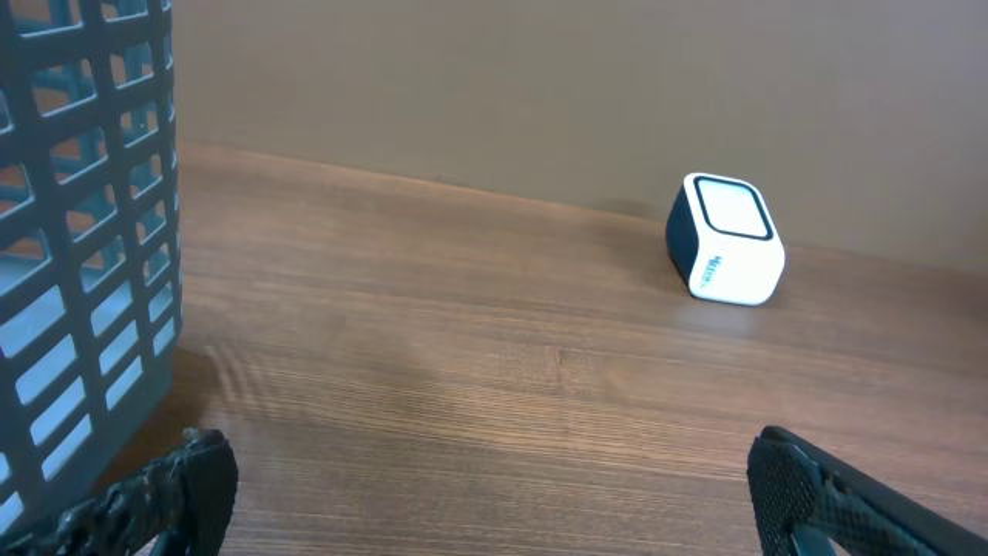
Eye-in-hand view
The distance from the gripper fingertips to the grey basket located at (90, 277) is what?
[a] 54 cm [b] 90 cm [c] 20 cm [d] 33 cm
[c]
